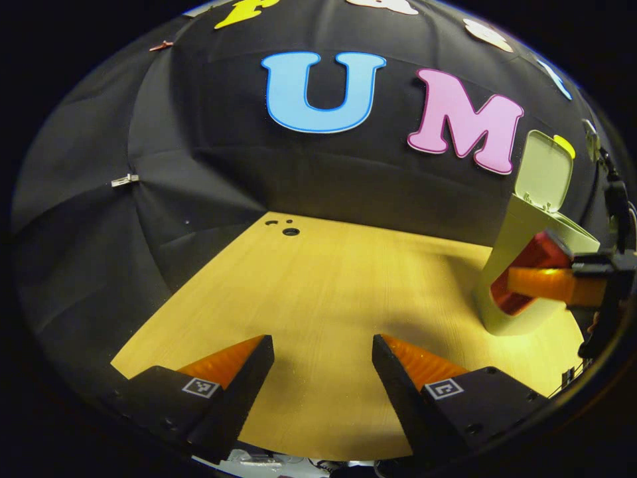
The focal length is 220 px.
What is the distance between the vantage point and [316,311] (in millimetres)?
375

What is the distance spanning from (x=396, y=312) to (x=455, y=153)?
50.2 centimetres

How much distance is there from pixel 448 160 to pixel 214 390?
674mm

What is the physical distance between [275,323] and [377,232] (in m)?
0.484

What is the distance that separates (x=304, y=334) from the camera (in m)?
0.323

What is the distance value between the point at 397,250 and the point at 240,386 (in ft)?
1.916

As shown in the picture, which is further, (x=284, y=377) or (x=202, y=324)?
(x=202, y=324)

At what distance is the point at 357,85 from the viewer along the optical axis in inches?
16.21

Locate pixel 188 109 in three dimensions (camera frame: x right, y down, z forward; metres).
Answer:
(-0.437, -0.499, 0.486)

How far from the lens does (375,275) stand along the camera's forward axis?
1.589 feet

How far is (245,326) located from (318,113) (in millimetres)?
591

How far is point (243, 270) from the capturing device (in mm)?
466

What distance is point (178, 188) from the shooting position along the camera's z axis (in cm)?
59.5

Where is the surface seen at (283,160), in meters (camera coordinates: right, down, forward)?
(-0.105, -0.267, 0.595)

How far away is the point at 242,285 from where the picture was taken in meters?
0.418

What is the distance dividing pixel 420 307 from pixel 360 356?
0.186 meters

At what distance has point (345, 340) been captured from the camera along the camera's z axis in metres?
0.316

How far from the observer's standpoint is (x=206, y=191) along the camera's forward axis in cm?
64.7

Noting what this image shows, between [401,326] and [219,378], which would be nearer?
[219,378]

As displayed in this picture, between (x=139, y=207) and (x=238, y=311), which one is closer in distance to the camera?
(x=238, y=311)

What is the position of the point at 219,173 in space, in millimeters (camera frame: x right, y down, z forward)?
(-338, -257, 644)

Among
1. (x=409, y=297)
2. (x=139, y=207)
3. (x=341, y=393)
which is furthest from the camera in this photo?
(x=139, y=207)

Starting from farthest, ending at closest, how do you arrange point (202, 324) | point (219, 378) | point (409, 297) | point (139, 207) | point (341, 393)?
point (139, 207) > point (409, 297) > point (202, 324) > point (341, 393) > point (219, 378)
